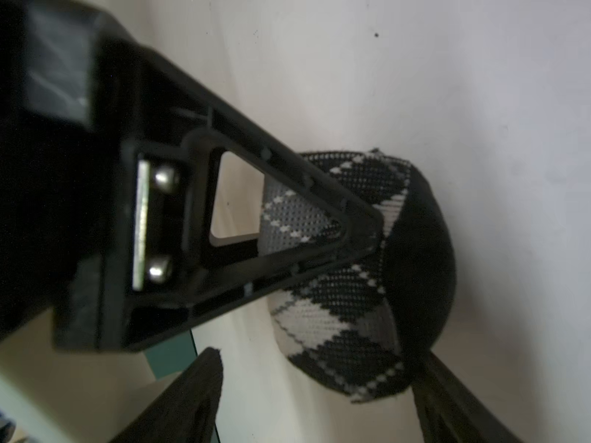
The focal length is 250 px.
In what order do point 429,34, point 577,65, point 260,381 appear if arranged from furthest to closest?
point 260,381 → point 429,34 → point 577,65

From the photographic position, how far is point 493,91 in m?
0.080

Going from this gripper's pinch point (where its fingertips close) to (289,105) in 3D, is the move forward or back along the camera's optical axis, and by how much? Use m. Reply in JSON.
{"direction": "forward", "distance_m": 0.056}

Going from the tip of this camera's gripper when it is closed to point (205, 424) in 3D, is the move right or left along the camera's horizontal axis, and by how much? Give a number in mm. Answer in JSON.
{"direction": "left", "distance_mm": 38}

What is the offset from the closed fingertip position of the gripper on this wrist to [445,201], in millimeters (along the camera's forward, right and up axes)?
(3, 54, 59)

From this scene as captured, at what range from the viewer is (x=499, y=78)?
0.079 m

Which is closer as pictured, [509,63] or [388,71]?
[509,63]

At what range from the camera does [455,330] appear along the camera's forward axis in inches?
4.02

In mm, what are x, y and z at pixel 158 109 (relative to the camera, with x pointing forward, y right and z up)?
(55, -28, 22)

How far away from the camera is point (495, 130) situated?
0.082m

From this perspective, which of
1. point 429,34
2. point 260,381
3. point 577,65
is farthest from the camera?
point 260,381

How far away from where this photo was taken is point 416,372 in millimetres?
81

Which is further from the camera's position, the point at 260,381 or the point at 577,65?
the point at 260,381

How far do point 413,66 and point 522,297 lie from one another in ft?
0.307

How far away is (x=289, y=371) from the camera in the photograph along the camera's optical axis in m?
0.197

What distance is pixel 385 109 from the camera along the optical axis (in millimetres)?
109

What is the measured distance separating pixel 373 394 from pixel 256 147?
3.23 inches

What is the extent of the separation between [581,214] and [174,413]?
0.132 meters

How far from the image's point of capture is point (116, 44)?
0.155 ft

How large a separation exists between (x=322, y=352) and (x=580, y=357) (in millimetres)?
87

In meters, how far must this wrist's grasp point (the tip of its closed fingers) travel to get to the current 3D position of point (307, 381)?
0.107

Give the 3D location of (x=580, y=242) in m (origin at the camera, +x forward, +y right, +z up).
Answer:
(0.070, 0.091, -0.006)

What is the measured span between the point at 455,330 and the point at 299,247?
81 millimetres

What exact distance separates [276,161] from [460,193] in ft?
0.245

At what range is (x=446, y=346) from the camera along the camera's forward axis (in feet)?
0.348

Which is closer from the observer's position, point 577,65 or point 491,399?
point 577,65

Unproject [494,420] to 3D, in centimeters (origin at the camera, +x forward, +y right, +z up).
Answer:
(5.6, 4.9, -4.6)
